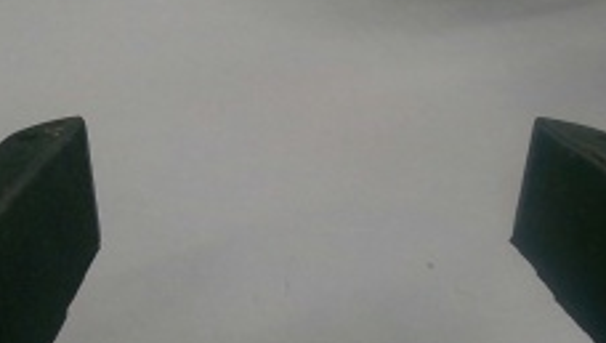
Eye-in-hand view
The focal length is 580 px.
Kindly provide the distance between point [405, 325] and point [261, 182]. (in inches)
2.5 in

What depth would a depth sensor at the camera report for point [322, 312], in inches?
5.9 in

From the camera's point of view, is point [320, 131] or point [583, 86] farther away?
point [583, 86]

